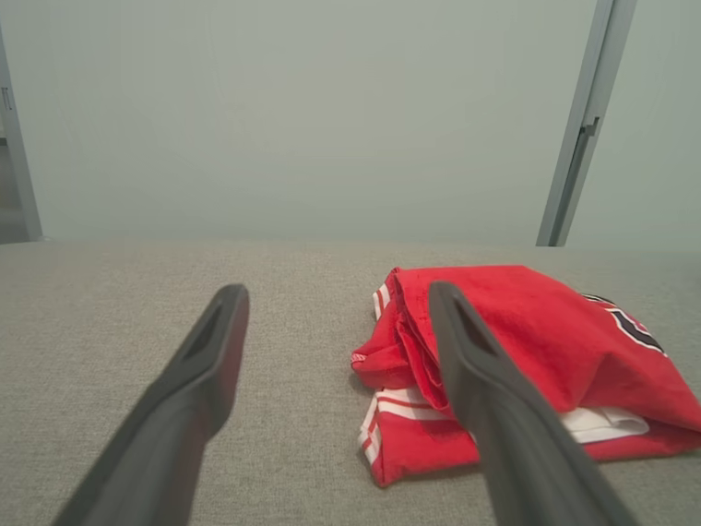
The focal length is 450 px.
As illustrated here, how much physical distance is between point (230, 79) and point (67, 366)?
0.55m

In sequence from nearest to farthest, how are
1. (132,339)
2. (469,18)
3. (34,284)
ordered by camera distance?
(132,339) → (34,284) → (469,18)

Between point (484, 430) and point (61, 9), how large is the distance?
0.84 metres

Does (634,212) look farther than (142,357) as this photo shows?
Yes

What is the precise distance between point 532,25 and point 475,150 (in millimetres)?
221

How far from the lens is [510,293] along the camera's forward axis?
1.005ft

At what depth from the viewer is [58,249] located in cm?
49.1

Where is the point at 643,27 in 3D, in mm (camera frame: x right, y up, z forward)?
(508, 409, 771)

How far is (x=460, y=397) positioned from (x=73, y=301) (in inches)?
15.84

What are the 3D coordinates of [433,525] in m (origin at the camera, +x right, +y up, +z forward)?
(0.044, -0.137, 0.233)

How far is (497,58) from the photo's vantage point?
766 mm

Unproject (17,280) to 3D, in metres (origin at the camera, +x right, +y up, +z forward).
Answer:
(-0.316, -0.016, 0.420)

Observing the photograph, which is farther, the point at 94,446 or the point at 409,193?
the point at 409,193

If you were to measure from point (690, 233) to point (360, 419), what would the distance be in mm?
1011

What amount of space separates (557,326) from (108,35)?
29.21 inches

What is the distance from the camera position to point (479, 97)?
789 mm

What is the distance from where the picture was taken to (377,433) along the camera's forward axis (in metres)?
0.27

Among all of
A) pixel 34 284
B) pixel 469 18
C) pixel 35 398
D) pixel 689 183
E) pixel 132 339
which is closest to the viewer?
pixel 35 398

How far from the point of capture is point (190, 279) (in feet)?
1.43

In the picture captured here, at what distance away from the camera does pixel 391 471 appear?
24.6 centimetres

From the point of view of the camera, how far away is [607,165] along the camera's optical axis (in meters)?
0.88

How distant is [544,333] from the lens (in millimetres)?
281

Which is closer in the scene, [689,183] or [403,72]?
[403,72]
